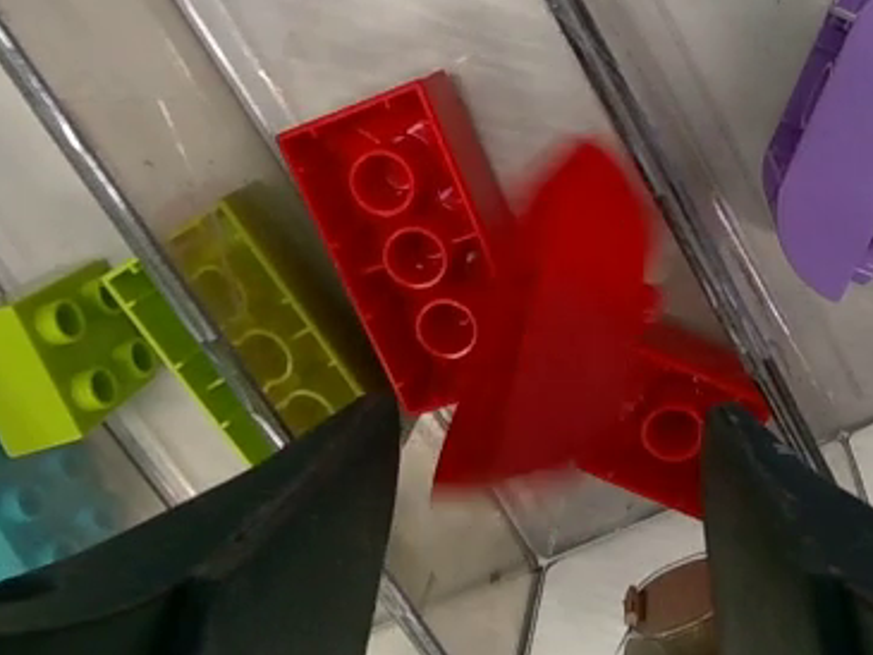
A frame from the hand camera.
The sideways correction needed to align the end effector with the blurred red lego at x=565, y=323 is 0.3 cm right.
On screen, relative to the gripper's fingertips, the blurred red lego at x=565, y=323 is higher.
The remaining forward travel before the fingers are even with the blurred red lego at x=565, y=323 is 3.0 cm.
